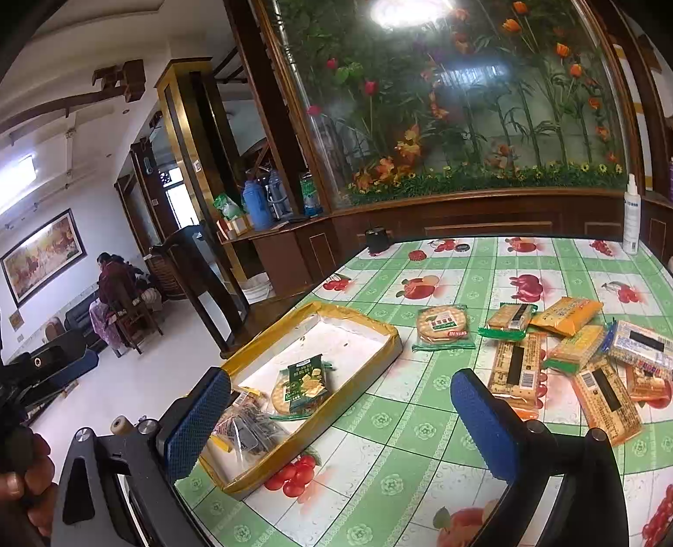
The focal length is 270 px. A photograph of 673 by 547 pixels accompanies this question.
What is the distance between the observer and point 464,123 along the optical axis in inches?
40.17

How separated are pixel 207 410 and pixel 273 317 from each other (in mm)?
1120

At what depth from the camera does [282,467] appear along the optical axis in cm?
22.4

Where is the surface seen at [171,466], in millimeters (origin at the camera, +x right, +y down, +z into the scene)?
(-48, 54, 51)

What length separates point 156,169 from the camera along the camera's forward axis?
287.9 cm

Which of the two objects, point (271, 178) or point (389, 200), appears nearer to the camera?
point (389, 200)

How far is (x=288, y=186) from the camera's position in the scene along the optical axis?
1629 millimetres

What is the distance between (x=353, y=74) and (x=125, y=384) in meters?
3.098

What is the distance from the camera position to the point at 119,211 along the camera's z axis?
3.461 metres

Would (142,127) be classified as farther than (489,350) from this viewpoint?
Yes

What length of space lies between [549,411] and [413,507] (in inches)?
6.44

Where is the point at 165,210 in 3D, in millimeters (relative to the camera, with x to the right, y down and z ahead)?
(-2342, -901, 3079)

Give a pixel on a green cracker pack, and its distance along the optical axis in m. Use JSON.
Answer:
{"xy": [303, 384], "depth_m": 0.304}

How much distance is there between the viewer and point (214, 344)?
206.1 cm

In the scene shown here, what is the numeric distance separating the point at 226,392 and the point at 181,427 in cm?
3.2

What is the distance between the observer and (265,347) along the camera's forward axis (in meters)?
0.409

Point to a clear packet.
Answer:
(244, 427)

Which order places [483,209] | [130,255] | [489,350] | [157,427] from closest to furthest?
[157,427] < [489,350] < [483,209] < [130,255]

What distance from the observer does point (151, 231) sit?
3.557 meters
